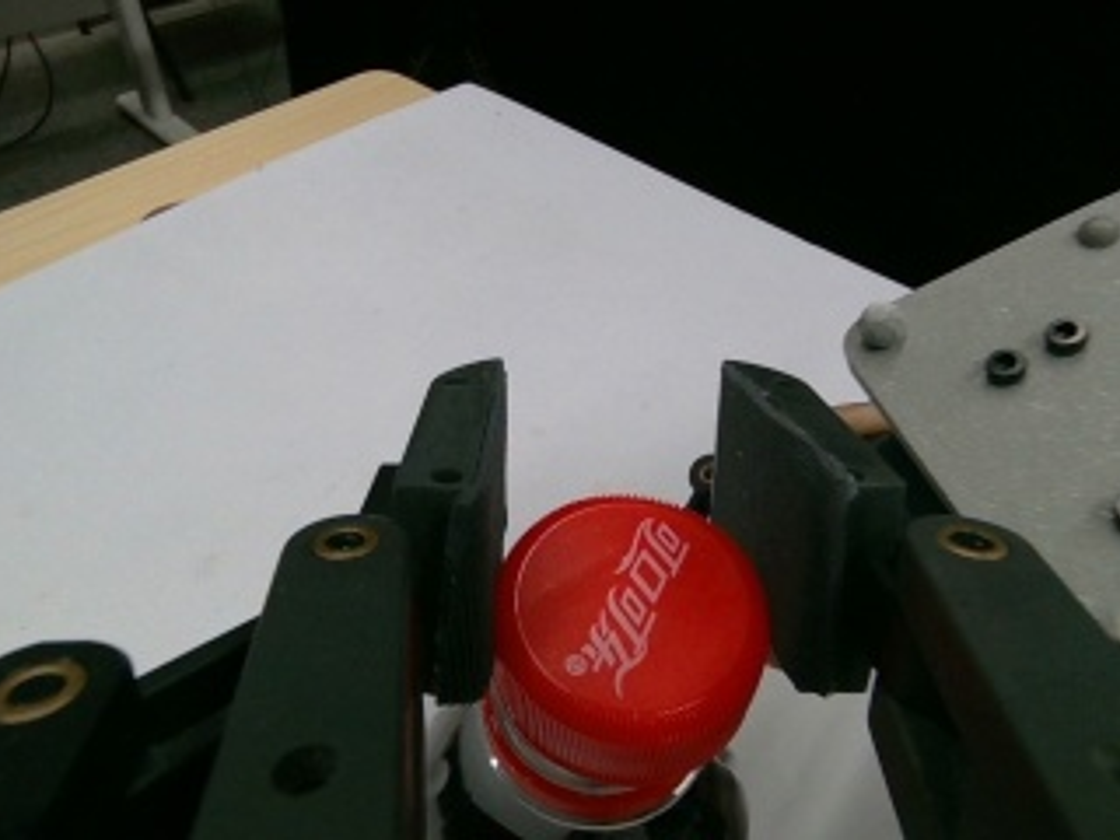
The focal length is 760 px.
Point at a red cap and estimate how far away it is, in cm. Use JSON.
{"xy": [635, 638], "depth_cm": 8.4}
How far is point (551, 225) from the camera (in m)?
0.470
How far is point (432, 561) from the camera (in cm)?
8.3
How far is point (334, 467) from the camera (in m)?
0.338
